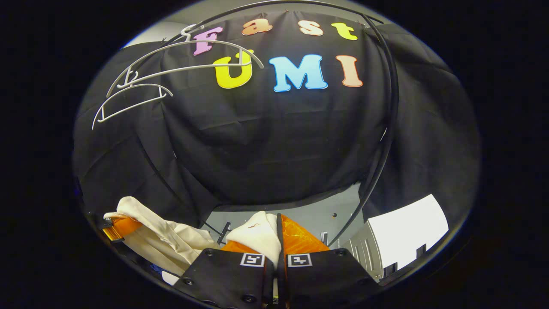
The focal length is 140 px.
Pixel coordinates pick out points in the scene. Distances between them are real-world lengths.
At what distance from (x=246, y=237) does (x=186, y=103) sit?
3.481 feet

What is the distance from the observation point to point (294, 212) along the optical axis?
3.971 feet

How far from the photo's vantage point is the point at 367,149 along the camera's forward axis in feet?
3.079

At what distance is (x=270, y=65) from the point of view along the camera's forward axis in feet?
2.183

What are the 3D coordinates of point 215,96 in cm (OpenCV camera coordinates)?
(-39.9, -45.5, 75.6)

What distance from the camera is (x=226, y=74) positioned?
688mm

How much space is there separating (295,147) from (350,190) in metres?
0.902

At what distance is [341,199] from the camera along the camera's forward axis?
1.224 m

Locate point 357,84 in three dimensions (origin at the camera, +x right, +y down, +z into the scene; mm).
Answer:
(550, -553, 665)

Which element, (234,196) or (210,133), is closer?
(210,133)

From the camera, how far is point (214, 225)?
1.074 metres

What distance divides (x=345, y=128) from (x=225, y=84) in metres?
0.888

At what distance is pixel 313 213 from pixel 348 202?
1.247ft

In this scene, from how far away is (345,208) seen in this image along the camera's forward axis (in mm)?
1118

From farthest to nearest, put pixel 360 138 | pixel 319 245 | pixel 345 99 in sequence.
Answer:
pixel 360 138 → pixel 345 99 → pixel 319 245

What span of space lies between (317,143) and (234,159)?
2.020 ft

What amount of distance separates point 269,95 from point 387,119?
2.854 feet

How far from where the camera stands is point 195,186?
1.014 m

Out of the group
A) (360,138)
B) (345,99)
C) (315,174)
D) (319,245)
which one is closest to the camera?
(319,245)

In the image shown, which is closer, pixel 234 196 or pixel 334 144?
pixel 334 144

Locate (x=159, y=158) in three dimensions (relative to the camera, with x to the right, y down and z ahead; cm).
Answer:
(-84.1, 0.9, 71.9)

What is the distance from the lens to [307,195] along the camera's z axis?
1.246 metres

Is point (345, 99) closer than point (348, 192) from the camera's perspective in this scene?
Yes
